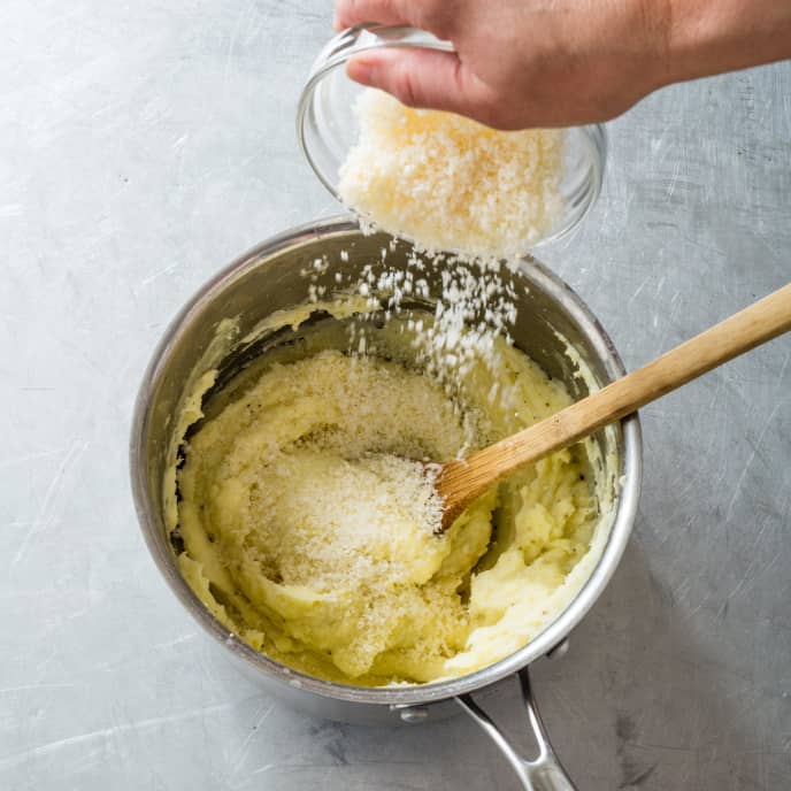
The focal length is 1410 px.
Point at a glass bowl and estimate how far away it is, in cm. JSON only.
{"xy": [343, 128], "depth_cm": 57.1}
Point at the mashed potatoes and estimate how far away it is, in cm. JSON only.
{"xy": [371, 514], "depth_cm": 61.0}
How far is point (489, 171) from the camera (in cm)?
54.1
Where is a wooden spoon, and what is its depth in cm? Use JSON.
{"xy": [611, 400], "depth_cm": 54.0}
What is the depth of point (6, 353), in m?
0.66
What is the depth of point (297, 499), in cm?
61.6
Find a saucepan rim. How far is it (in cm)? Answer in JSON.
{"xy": [382, 691], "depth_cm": 50.1}
